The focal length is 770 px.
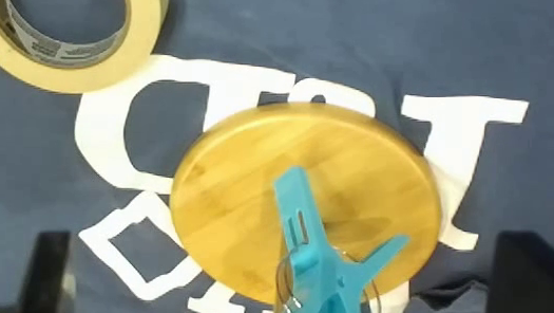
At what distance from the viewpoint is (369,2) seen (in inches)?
15.93

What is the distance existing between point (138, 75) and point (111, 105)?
0.098 feet

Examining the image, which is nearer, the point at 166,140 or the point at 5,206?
the point at 166,140

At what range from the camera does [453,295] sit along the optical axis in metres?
0.508

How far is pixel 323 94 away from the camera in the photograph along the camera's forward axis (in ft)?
1.443

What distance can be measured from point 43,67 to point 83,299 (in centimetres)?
22.0

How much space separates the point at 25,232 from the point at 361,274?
0.254 meters

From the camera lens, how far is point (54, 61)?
1.388ft

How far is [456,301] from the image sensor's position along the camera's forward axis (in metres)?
0.506

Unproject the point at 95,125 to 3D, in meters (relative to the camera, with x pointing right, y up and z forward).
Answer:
(-0.112, 0.019, 0.469)

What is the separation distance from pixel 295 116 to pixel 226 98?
0.042 m

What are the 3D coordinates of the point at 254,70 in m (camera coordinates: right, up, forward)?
(-0.013, 0.048, 0.435)

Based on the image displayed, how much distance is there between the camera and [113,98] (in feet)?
1.494

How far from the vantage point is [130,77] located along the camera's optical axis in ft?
1.458

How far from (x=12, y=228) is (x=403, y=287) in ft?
0.887

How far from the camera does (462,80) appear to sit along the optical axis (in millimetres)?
429

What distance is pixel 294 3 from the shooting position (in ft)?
1.341

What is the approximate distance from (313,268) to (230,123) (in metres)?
0.099

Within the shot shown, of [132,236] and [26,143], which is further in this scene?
[132,236]

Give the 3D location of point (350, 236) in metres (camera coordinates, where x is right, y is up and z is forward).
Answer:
(0.042, -0.048, 0.482)
